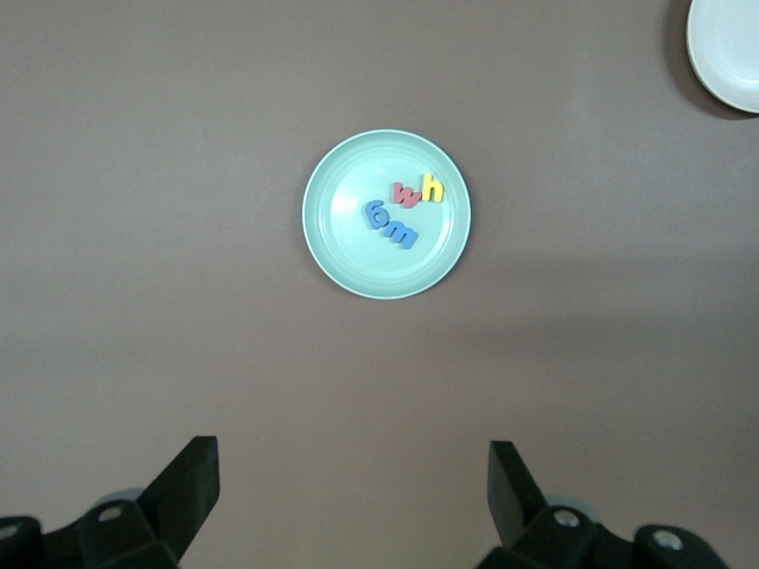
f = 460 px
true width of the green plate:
8.0 in
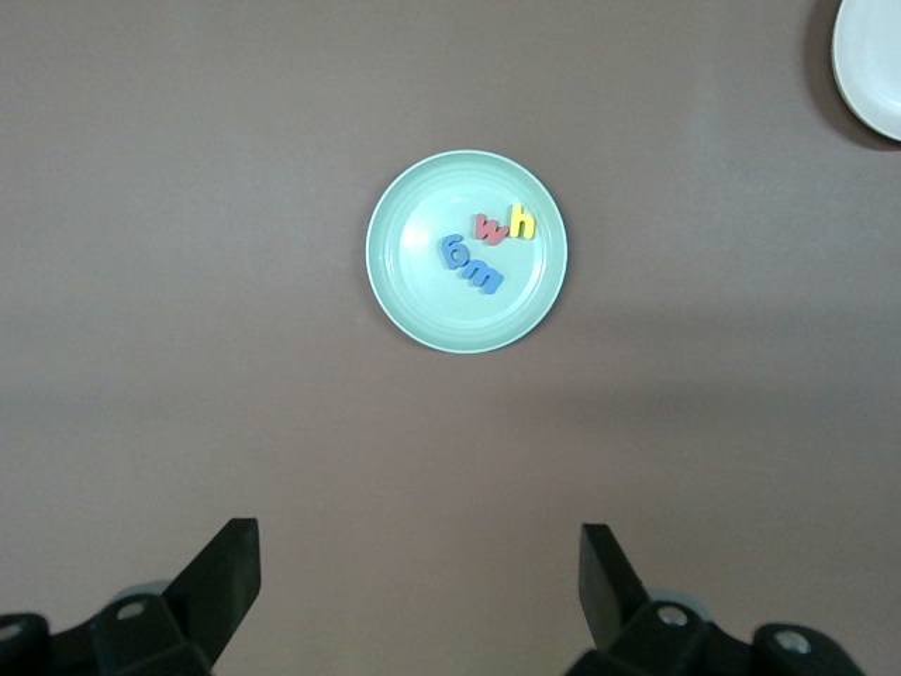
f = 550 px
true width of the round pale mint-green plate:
7.9 in
